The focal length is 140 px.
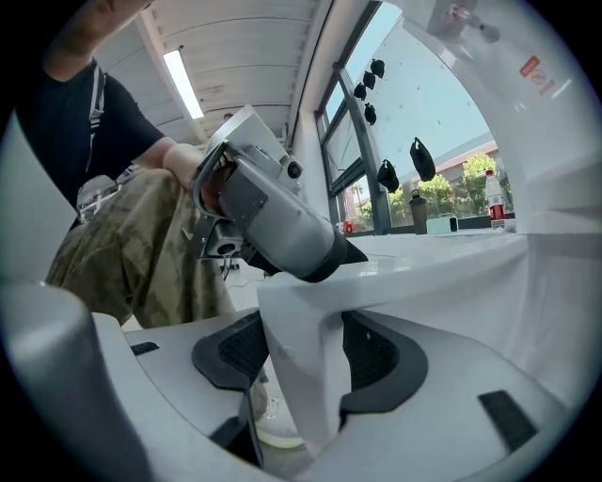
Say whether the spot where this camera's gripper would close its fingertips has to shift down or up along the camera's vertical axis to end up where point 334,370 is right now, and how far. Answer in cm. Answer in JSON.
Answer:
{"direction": "down", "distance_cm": 4.4}

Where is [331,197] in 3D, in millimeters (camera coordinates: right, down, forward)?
(331, -569, 1927)

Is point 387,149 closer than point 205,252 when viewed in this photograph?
No

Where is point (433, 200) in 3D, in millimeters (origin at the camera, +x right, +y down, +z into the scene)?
(720, -214, 650)

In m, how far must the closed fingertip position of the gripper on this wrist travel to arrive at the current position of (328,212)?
1.919

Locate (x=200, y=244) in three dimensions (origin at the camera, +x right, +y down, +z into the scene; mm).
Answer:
(-98, 6, 113)

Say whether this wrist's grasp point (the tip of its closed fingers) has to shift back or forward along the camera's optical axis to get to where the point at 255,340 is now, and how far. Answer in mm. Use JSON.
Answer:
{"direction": "back", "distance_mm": 37}

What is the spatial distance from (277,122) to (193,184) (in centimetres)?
333.6

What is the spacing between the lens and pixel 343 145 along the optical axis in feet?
4.703

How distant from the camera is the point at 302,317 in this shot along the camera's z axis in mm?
79

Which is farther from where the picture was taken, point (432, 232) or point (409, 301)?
point (432, 232)

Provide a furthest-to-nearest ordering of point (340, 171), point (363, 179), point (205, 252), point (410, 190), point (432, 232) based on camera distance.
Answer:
point (340, 171) → point (363, 179) → point (410, 190) → point (432, 232) → point (205, 252)

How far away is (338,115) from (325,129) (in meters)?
0.512

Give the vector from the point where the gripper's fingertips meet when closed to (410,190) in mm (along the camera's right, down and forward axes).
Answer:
(685, -367, 692)

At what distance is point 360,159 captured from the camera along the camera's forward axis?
1.156 m

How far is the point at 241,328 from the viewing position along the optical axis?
2.45 inches

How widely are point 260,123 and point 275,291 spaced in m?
0.134

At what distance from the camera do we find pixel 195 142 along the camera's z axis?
7.476 ft

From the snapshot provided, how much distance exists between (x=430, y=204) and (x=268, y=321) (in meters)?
0.981

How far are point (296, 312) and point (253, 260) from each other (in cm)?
9.1

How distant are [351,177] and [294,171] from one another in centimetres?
142.1

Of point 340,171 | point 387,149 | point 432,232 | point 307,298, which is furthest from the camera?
point 340,171

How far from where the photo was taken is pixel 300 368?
80 mm

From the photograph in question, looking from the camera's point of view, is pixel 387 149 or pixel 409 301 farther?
pixel 387 149

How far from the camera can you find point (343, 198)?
170.6 centimetres

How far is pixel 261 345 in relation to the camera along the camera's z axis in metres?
0.073

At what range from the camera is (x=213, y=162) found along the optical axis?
0.093 metres
